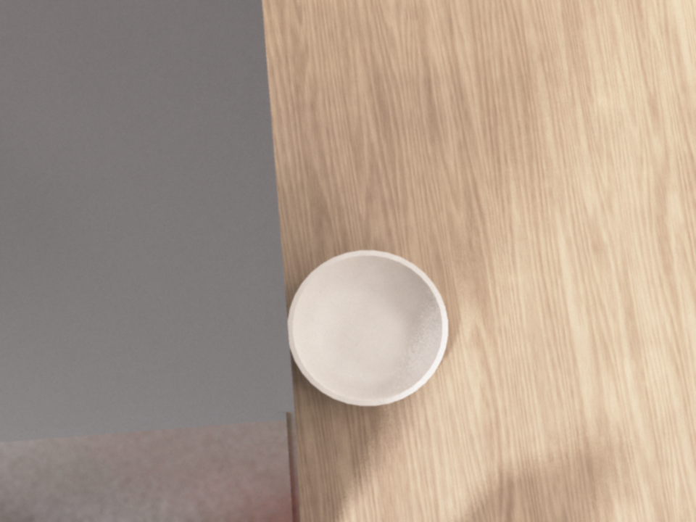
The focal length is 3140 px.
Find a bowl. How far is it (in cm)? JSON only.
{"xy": [367, 328], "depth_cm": 184.6}
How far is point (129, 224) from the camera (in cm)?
138.1
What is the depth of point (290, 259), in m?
1.861
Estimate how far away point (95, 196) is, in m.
1.384
